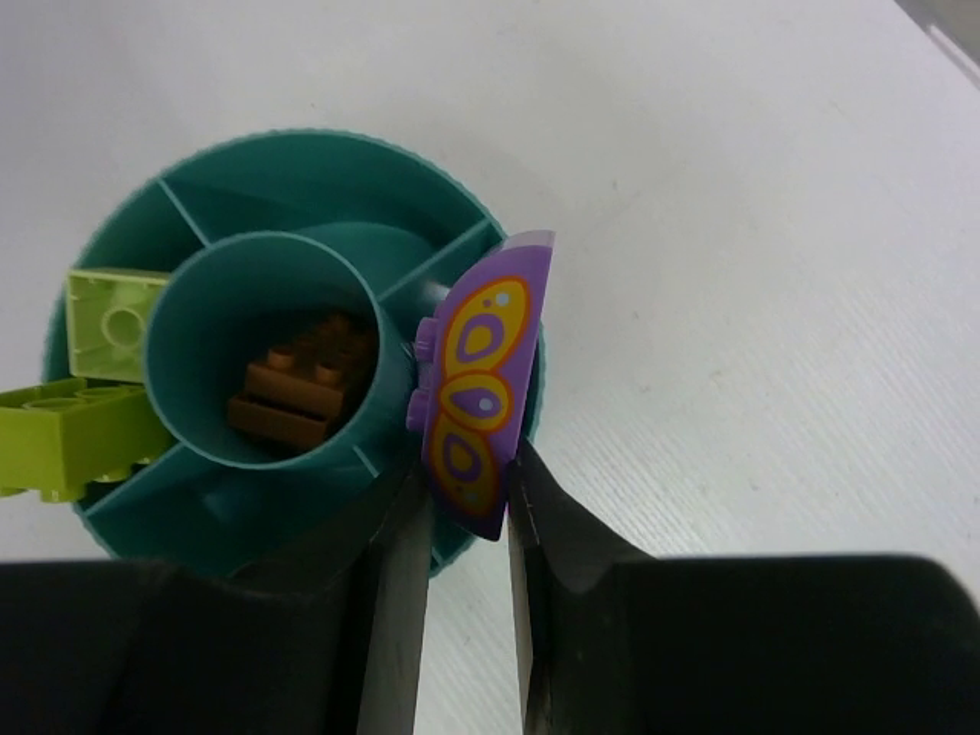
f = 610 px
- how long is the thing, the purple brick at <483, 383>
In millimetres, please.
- ~54 mm
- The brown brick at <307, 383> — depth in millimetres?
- ~181 mm
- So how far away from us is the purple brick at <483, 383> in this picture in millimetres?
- ~119 mm
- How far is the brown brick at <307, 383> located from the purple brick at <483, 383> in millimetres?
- ~82 mm
